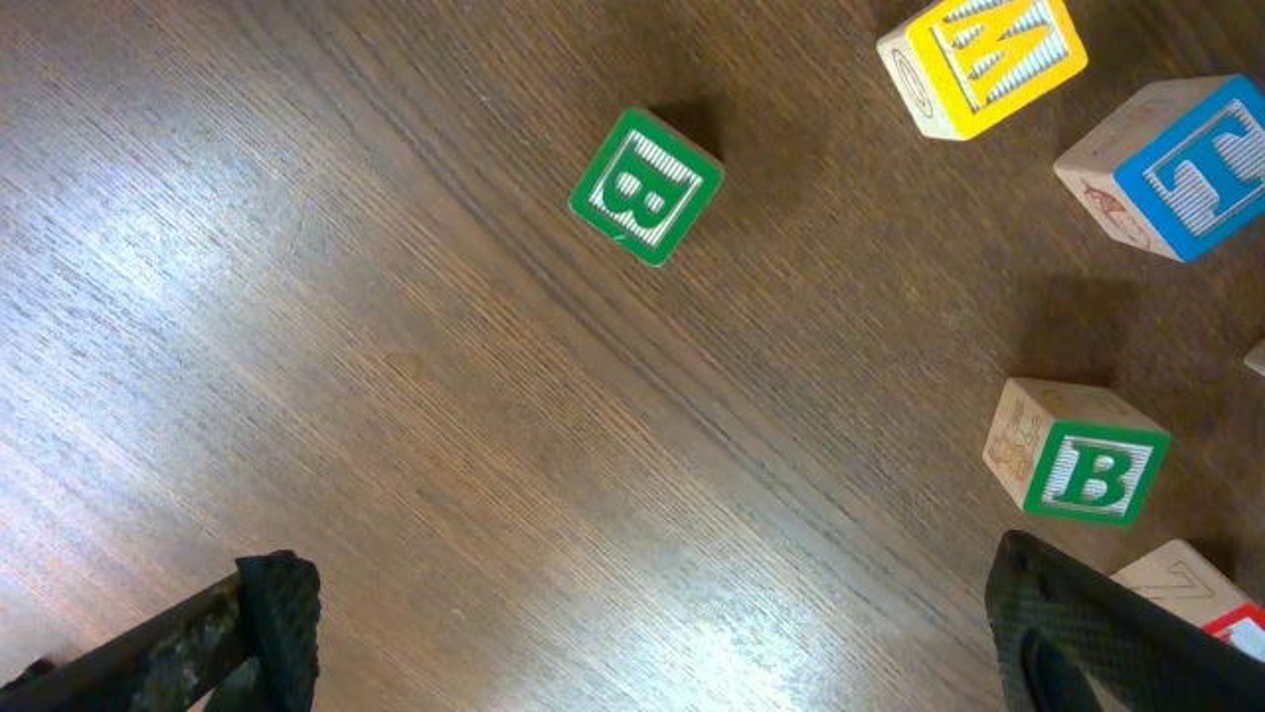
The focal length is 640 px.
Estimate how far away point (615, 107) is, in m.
0.19
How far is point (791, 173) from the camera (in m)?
0.19
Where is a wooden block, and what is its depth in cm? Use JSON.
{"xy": [653, 178], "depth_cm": 16.3}
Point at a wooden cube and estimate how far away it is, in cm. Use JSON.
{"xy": [1078, 447], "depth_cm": 17.2}
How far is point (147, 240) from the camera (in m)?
0.22
